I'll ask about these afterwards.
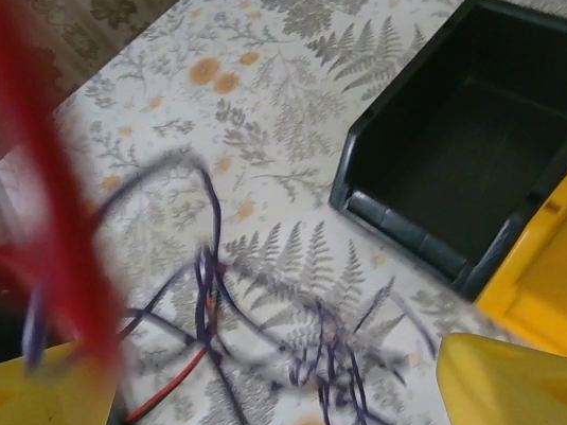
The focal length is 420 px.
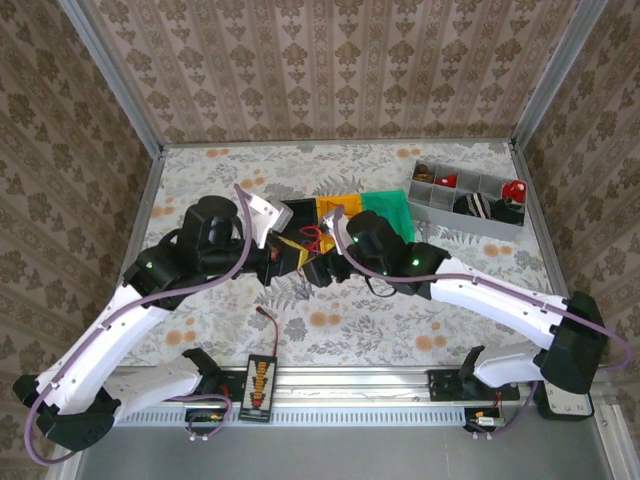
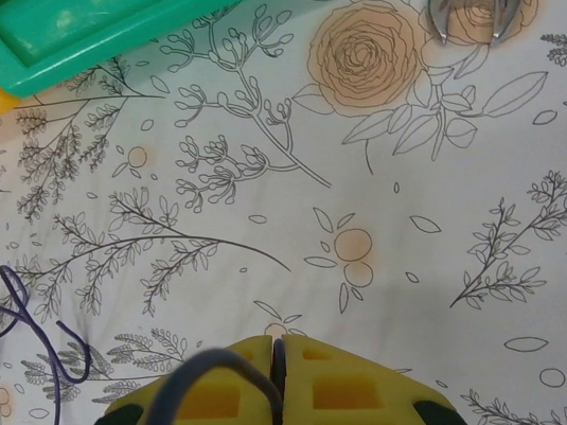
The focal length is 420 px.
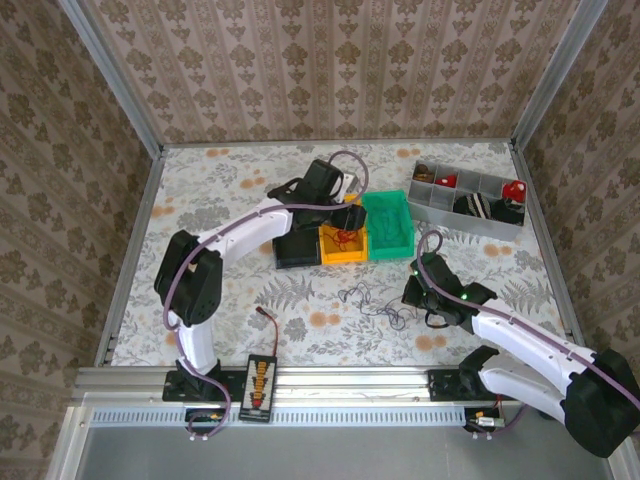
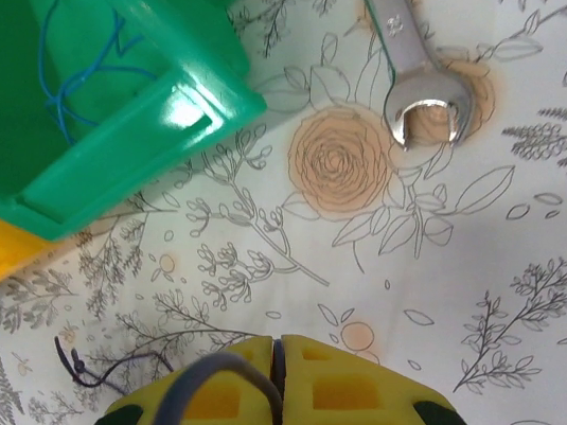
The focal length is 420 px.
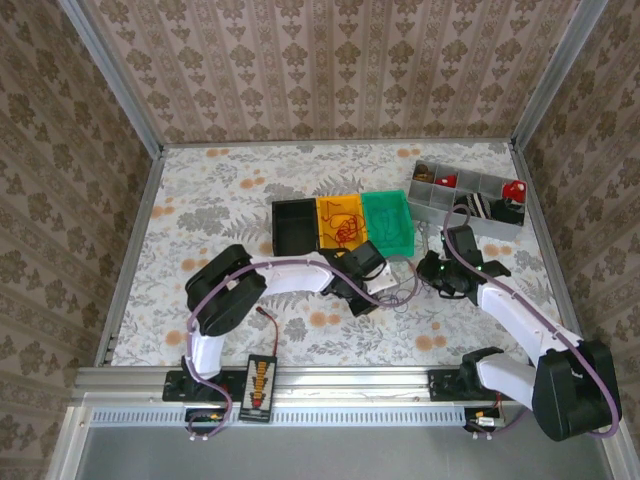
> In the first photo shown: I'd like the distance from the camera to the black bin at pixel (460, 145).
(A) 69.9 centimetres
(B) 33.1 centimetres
(B)
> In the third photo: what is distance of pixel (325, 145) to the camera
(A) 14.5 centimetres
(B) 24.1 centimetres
(A)
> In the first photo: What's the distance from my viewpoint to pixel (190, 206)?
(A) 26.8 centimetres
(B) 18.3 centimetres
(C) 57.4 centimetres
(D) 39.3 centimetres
(D)
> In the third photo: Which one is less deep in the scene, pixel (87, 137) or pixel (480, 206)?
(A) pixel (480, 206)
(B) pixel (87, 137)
(A)
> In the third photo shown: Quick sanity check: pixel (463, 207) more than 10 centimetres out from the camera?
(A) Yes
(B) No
(A)
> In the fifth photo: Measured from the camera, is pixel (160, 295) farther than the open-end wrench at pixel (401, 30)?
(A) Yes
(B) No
(A)
